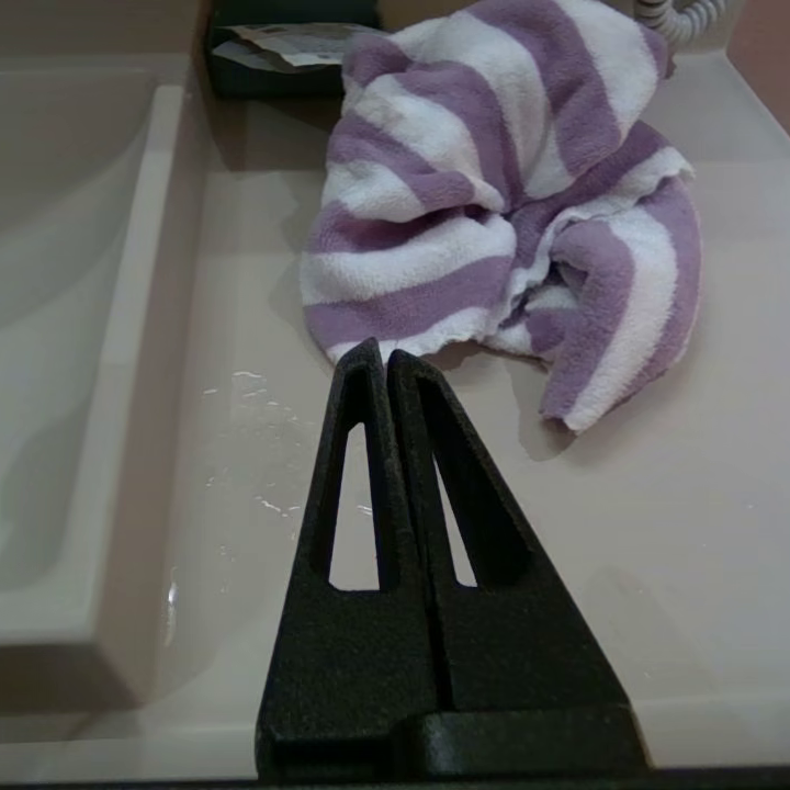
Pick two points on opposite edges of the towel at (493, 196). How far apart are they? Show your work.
Physical size ≈ 16.7 cm
Edge pixels: (326, 162), (700, 240)
Size in pixels = √((700 - 326)² + (240 - 162)²) = 382 px
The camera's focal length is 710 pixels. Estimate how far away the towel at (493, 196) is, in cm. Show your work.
Distance from the camera = focal length × physical size / size in pixels = 710 × 16.7 / 382 = 31.0 cm
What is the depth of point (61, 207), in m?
0.408
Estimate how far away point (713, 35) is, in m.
0.445
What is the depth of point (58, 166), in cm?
39.8
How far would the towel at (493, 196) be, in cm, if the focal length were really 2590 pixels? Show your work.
Distance from the camera = focal length × physical size / size in pixels = 2590 × 16.7 / 382 = 113.2 cm
